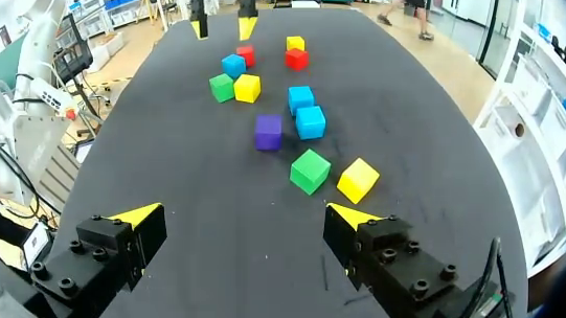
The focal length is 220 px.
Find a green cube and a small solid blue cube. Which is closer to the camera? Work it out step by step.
Green cube: at (310, 171), depth ≈ 21.1 cm
Small solid blue cube: at (310, 121), depth ≈ 25.9 cm
Depths: 21.1 < 25.9
Closer: green cube
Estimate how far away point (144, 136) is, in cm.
30.9
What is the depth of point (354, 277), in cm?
6.4
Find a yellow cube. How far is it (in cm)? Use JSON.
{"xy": [358, 179], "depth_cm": 19.6}
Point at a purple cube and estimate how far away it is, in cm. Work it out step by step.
Pixel: (268, 126)
Edge pixels: (268, 115), (268, 150)
Size in pixels = 150 - 115 = 35 px
True size ≈ 4.2 cm
Distance = focal length * true size / size in pixels = 220 * 4.2 / 35 = 26.4 cm
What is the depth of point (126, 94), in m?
0.40
